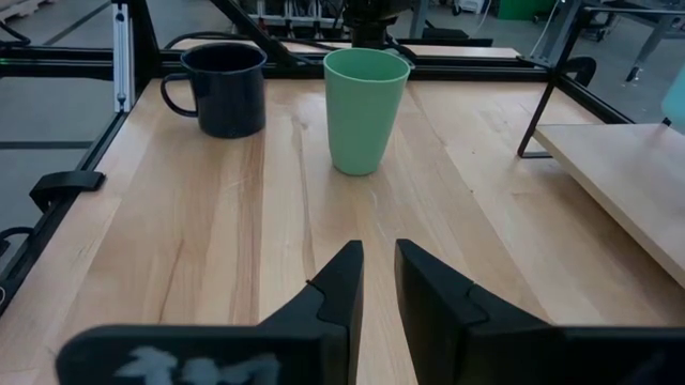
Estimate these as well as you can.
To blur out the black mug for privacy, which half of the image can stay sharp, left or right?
Right
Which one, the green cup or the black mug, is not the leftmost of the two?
The green cup
